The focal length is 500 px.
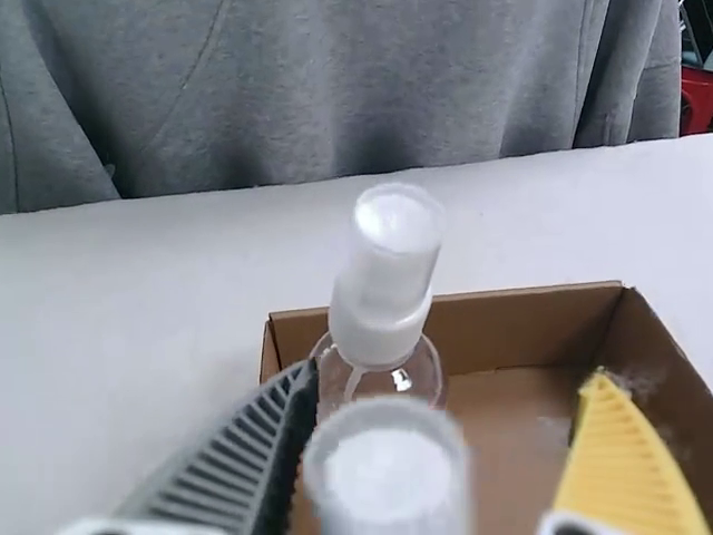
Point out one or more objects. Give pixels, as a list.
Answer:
- standing bottle (384, 280)
- capped bottle (384, 474)

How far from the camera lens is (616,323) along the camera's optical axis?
8.95 inches

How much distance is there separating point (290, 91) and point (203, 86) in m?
0.063

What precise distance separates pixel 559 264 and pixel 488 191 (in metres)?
0.090

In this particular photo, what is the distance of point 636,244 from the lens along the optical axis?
12.65 inches

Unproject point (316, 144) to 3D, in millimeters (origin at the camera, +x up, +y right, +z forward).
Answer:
(100, -33, 403)

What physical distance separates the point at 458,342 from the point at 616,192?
208 millimetres

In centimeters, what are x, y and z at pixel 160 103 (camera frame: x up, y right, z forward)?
(12.4, -14.7, 37.7)

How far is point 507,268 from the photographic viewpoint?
0.311 meters

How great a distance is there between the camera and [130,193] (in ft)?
1.361

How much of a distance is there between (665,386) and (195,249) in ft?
0.914

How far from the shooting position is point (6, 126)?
14.32 inches

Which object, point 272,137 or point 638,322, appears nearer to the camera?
point 638,322

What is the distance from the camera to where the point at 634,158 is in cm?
39.7

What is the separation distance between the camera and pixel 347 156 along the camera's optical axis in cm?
41.6

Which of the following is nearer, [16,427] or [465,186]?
[16,427]

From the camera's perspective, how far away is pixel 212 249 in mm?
341
